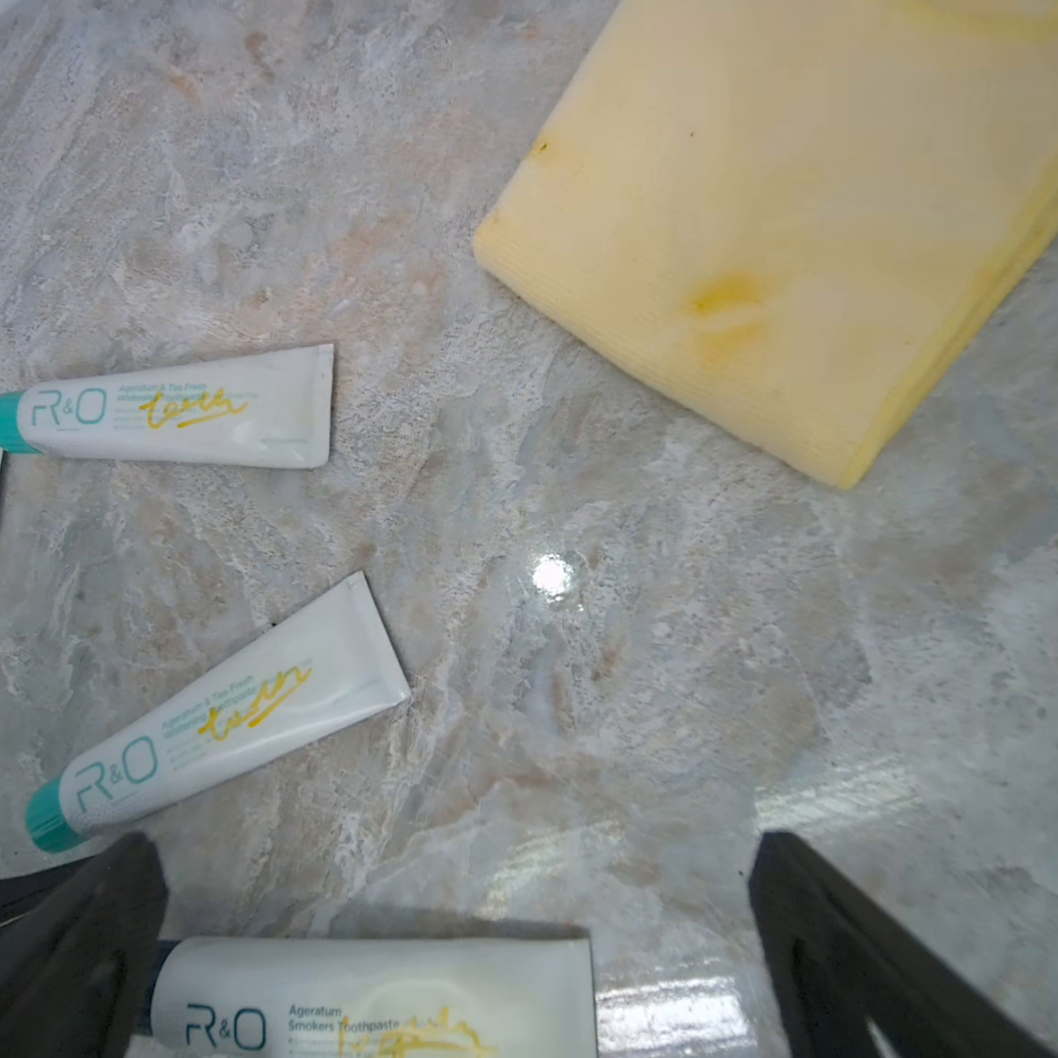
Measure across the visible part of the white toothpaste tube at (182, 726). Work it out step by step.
Physical span ≈ 15.3 cm
Edge pixels: (35, 793), (386, 634)
Apparent span = √((386 − 35)² + (793 − 634)²) = 385 px
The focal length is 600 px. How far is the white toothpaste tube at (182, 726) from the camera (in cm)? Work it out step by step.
Depth = focal length × physical span / apparent span = 600 × 15.3 / 385 = 23.8 cm
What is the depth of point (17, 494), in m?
0.30
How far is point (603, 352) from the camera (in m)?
0.22
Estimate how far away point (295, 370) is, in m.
0.26
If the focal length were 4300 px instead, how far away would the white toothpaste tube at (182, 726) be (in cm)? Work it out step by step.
Depth = focal length × physical span / apparent span = 4300 × 15.3 / 385 = 170.9 cm
